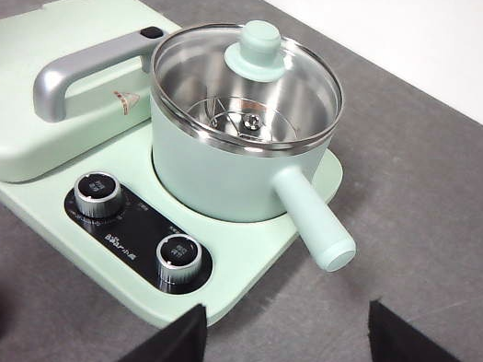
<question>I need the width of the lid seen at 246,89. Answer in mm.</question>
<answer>99</answer>
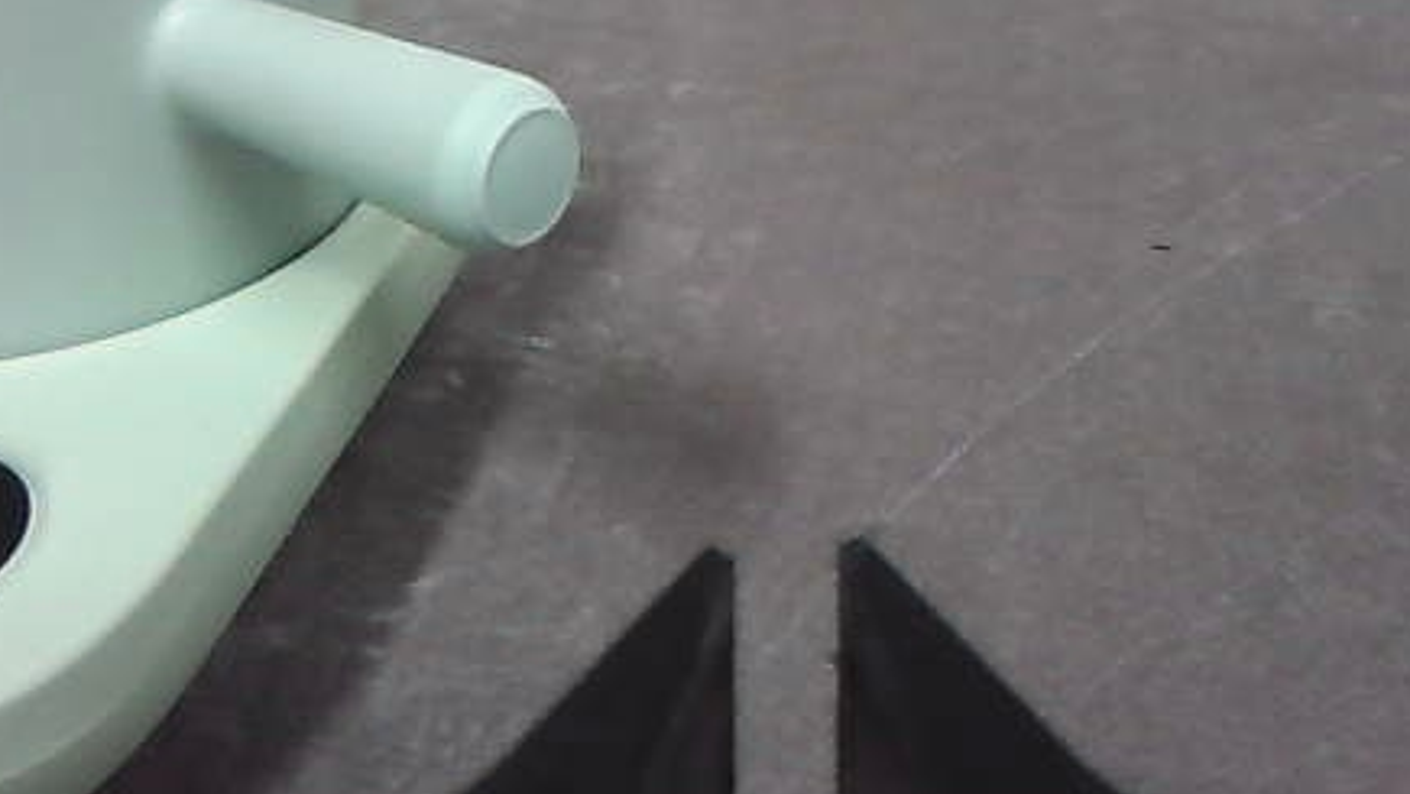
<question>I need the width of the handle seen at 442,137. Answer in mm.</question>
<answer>27</answer>
